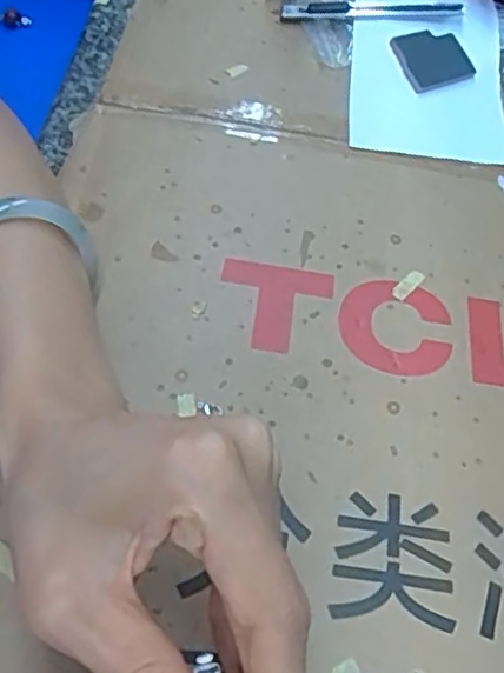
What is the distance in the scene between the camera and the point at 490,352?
368 millimetres

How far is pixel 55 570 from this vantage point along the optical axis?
0.206 meters

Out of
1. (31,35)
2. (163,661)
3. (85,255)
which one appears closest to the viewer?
(163,661)

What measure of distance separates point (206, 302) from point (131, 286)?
3.8cm

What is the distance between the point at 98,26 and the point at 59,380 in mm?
312

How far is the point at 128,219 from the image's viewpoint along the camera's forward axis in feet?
1.262

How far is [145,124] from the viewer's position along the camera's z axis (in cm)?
42.3

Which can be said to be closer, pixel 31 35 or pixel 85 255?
pixel 85 255

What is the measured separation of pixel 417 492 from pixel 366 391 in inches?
2.01

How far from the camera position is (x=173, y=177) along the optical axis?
40.3cm

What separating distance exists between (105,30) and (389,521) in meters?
0.359

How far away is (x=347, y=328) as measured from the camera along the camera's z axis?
0.365 metres

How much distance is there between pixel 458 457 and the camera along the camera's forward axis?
33.7 centimetres

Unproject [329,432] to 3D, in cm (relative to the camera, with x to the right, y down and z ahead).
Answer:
(3.5, 4.2, 33.6)

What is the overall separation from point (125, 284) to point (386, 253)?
0.455ft

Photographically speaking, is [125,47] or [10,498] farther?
[125,47]

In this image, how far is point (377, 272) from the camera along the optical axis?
38.3 cm

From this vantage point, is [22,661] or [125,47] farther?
[125,47]

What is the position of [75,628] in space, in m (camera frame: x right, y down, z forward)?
(-0.044, 0.074, 0.201)

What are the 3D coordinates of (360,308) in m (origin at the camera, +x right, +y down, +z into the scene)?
(0.056, -0.015, 0.371)

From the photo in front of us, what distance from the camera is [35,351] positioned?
26.9cm

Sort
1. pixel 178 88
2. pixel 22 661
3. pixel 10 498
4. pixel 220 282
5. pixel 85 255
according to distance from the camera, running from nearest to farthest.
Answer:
pixel 10 498, pixel 22 661, pixel 85 255, pixel 220 282, pixel 178 88
